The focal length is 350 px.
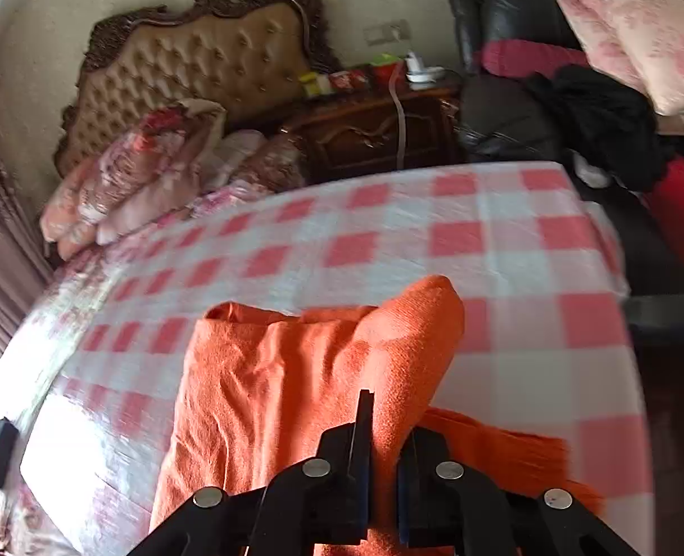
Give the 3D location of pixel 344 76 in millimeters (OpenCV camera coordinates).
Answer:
(-11, -739, 1115)

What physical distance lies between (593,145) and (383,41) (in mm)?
1014

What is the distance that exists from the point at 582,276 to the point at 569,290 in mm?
23

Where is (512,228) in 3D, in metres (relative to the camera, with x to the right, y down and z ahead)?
(0.169, -0.053, 0.317)

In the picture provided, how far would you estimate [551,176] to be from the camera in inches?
14.32

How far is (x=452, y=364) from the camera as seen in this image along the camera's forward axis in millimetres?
235

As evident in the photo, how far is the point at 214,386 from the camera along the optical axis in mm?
213

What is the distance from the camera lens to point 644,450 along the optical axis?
0.433ft

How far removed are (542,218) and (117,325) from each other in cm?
61.1

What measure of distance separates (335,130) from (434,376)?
1048 mm

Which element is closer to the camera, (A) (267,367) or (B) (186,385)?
(A) (267,367)

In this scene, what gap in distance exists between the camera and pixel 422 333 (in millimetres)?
117

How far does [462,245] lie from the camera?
12.72 inches

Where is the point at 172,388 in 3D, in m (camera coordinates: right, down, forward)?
(-0.183, 0.110, 0.323)

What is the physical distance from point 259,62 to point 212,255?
1.148 m

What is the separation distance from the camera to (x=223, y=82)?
1.309m

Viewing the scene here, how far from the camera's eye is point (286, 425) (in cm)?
17.0

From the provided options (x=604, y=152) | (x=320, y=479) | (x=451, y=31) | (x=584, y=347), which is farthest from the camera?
(x=451, y=31)

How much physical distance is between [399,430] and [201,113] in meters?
1.461

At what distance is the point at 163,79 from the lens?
4.338ft

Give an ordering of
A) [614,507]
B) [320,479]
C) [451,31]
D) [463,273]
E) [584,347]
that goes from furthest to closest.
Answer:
[451,31], [463,273], [584,347], [614,507], [320,479]

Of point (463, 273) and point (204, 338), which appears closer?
point (204, 338)
